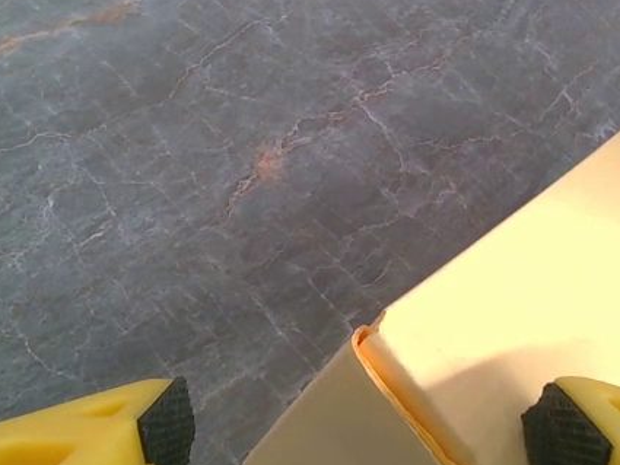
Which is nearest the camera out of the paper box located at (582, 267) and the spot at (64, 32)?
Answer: the paper box located at (582, 267)
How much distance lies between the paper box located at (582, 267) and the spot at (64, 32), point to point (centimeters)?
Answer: around 22.1 cm
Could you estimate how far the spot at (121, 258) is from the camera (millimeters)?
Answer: around 198 mm
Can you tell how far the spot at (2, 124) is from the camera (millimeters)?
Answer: around 211 mm
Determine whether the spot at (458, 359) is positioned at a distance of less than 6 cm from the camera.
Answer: nope
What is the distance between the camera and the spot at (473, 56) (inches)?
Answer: around 12.5 in
